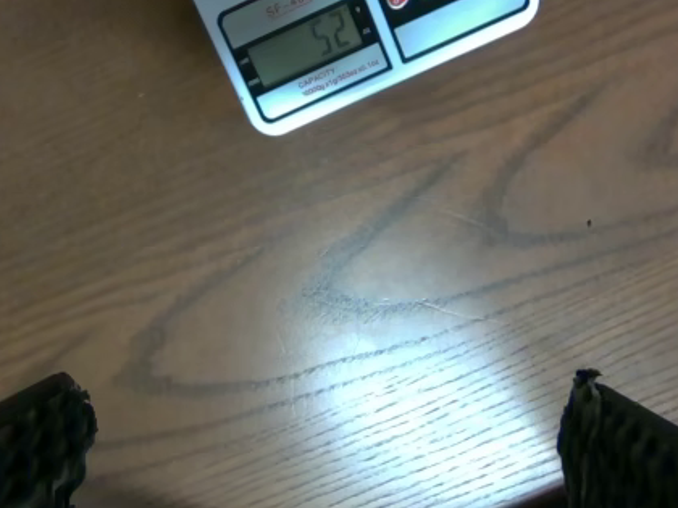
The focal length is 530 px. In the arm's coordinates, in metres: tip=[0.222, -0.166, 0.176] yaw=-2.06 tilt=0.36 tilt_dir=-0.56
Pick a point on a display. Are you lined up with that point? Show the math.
Display: at (322, 39)
Going straight down, the gripper lands at: (320, 258)
Gap right in the image ≈ 0.000 m
Gap up in the image ≈ 0.109 m
Image right, in the arm's axes = (cos(yaw), sin(yaw)) = (cos(-2.06), sin(-2.06)) = (-0.470, -0.883)
Image up, in the arm's axes = (-sin(yaw), cos(yaw)) = (0.883, -0.470)
Move = gap right × image right + gap up × image up = 0.000 × (-0.470, -0.883) + 0.109 × (0.883, -0.470) = (0.096, -0.051) m
Target = tip + move = (0.222, -0.166) + (0.096, -0.051) = (0.318, -0.217) m
Distance to move = √(0.096² + (-0.051)²) = 0.109 m
Lined up (within 0.02 m)? 0.109 ≥ 0.02, so no
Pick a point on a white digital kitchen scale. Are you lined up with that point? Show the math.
White digital kitchen scale: at (336, 12)
Going straight down, the gripper lands at: (320, 258)
Gap right in the image ≈ 0.007 m
Gap up in the image ≈ 0.121 m
Image right, in the arm's axes = (cos(yaw), sin(yaw)) = (cos(-2.06), sin(-2.06)) = (-0.470, -0.883)
Image up, in the arm's axes = (-sin(yaw), cos(yaw)) = (0.883, -0.470)
Move = gap right × image right + gap up × image up = 0.007 × (-0.470, -0.883) + 0.121 × (0.883, -0.470) = (0.104, -0.063) m
Target = tip + move = (0.222, -0.166) + (0.104, -0.063) = (0.326, -0.229) m
Distance to move = √(0.104² + (-0.063)²) = 0.122 m
Lined up (within 0.02 m)? 0.122 ≥ 0.02, so no
